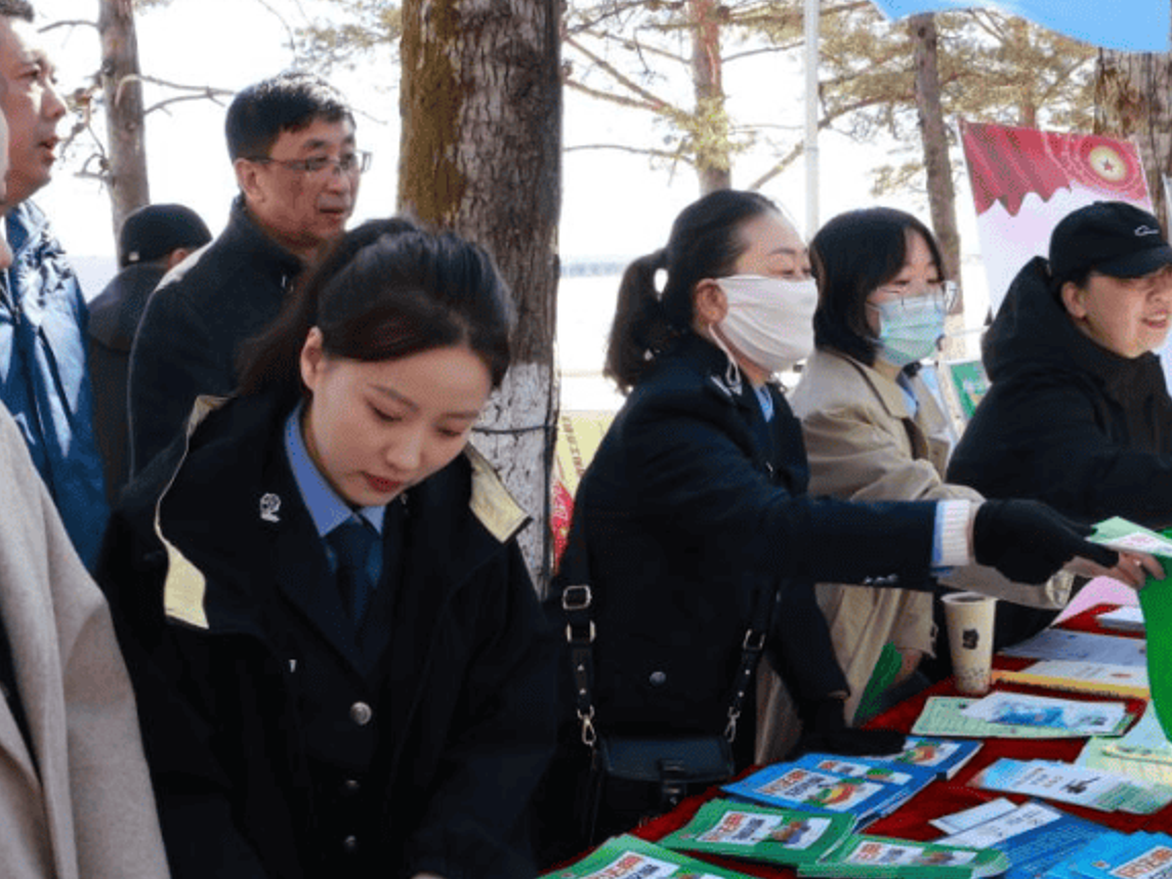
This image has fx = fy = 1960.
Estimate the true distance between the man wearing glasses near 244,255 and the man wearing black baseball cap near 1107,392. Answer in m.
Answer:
1.354 meters.
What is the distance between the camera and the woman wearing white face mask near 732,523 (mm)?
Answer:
2473 millimeters.
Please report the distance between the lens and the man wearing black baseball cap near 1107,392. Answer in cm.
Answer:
307.8 centimeters.
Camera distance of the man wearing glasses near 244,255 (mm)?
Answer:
2926 millimeters.
